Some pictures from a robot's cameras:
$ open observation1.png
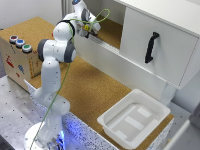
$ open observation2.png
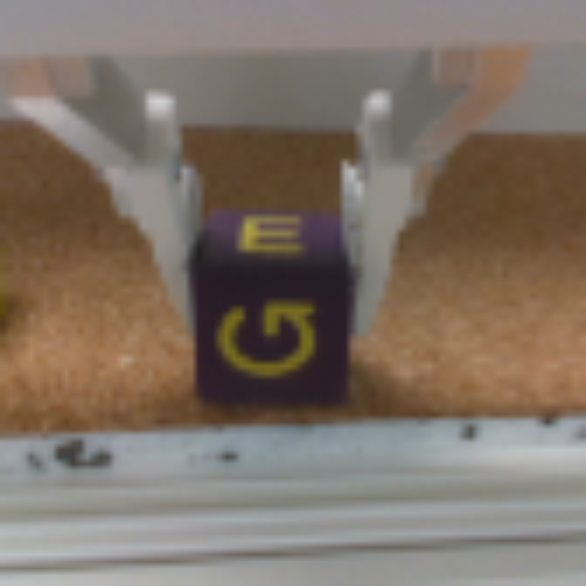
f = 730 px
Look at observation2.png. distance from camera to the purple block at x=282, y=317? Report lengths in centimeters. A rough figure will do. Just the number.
17
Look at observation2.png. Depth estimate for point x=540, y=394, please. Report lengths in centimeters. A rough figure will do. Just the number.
21
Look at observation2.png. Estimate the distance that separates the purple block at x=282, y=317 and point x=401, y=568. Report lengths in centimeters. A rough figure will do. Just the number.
6
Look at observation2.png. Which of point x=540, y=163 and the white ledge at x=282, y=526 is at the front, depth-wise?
white ledge at x=282, y=526
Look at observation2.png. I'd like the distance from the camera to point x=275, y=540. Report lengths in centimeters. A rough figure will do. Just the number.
17
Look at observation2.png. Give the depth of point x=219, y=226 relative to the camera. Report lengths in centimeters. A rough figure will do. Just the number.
18
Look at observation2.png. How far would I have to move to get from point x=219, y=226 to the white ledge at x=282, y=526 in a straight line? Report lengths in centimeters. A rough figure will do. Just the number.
7
